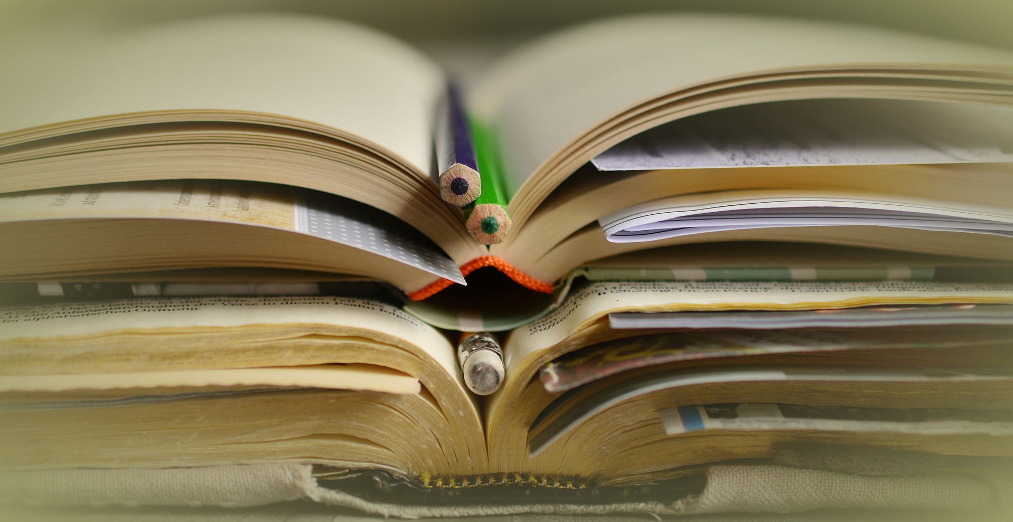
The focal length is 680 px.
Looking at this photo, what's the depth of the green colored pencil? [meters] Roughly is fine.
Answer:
0.11 meters
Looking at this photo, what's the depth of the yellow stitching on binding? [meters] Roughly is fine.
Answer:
0.12 meters
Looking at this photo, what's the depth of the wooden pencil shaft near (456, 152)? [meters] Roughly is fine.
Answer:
0.11 meters
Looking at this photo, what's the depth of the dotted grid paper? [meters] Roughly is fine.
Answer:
0.11 meters
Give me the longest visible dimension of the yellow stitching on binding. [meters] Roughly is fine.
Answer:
0.03 meters
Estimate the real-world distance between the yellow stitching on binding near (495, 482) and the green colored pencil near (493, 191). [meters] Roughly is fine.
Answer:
0.05 meters
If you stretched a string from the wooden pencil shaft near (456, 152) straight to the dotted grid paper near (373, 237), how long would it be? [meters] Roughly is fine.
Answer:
0.02 meters
